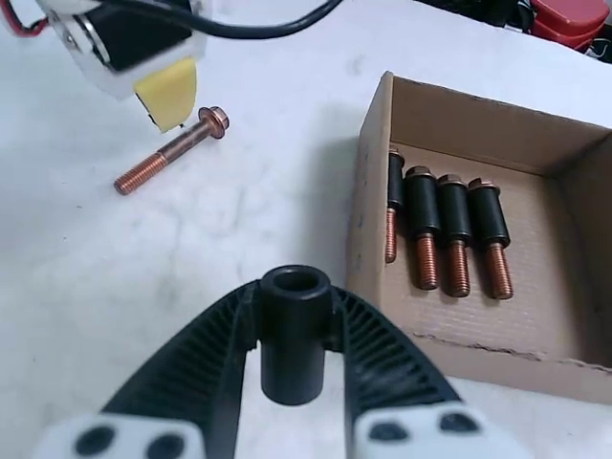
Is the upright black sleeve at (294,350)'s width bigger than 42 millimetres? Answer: no
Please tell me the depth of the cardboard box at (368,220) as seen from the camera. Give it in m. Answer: 0.206 metres
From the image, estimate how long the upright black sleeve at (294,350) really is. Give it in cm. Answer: 4.2 centimetres
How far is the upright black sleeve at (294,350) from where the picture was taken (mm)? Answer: 122 millimetres
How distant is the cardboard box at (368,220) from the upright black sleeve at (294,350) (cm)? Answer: 9.7 centimetres
